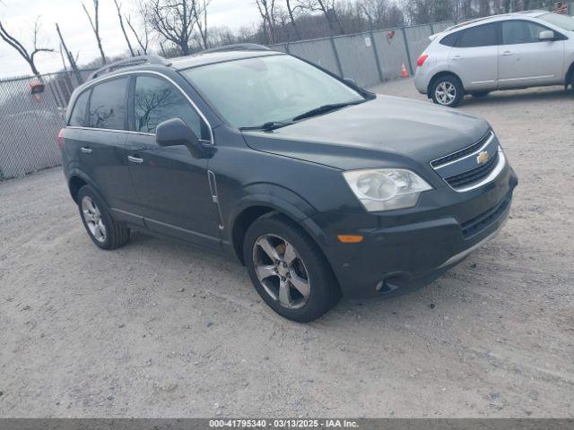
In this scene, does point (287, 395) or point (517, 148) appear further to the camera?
point (517, 148)

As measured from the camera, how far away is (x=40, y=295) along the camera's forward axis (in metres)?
5.09

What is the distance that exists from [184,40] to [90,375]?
35788 mm

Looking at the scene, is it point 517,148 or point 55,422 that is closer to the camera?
point 55,422

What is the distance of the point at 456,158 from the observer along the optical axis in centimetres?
335

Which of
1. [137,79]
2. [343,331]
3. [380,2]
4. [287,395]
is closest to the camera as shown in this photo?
[287,395]

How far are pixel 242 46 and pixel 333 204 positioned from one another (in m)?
2.87

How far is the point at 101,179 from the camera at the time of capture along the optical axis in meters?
5.34

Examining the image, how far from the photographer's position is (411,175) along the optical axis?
313cm

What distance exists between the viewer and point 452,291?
12.4 feet

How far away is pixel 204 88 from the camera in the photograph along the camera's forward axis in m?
4.12

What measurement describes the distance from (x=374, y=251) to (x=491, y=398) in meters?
0.99

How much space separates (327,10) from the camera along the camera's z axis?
140 feet

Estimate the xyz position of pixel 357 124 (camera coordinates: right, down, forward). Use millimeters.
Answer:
(497, -636, 3725)

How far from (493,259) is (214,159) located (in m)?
2.29

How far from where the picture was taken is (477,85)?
10.7m

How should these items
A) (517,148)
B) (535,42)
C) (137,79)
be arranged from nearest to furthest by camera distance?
(137,79) → (517,148) → (535,42)

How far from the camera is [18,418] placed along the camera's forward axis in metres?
3.27

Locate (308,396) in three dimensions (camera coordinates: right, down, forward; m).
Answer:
(0.12, 1.03, 2.99)

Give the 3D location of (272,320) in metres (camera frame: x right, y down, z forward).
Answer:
(-0.11, 0.77, 3.85)

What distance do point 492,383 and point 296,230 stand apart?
1428 mm

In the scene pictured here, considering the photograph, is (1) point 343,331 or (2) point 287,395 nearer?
(2) point 287,395

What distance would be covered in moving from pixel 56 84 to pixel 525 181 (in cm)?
1155
